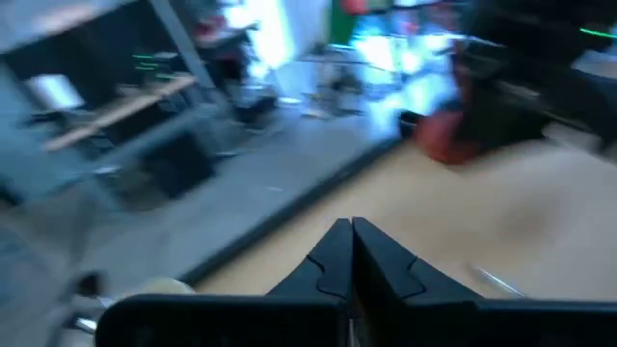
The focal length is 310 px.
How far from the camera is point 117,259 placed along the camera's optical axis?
2.17 metres

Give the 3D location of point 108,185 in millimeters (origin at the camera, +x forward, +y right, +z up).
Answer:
(2930, -1921, -84)

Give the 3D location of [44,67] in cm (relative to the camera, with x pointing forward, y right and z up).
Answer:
(264.7, -228.6, 93.2)

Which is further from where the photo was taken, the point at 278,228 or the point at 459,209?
the point at 278,228

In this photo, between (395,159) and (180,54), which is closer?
(395,159)

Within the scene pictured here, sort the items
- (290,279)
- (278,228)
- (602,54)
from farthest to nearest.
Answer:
(278,228) > (602,54) > (290,279)

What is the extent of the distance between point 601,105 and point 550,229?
232mm

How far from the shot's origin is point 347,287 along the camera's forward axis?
0.200ft

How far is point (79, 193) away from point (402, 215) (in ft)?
13.67

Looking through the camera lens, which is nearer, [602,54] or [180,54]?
[602,54]

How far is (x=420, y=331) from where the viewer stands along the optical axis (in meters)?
0.05

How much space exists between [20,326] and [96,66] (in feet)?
6.83

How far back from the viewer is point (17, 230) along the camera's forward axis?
10.394 ft

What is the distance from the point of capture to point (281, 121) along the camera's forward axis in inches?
129.55

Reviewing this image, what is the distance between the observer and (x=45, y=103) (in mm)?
2535

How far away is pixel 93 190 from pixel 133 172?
1.410 ft

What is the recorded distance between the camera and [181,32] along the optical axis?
2797mm

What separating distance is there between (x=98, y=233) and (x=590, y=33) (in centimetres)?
313.1

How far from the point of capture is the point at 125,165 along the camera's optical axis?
282.4cm

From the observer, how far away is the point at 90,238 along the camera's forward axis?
2.56 m

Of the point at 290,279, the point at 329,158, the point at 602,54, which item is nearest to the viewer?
the point at 290,279

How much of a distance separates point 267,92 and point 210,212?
164.9 cm

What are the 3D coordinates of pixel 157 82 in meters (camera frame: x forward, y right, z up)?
(2.770, -1.375, 0.842)
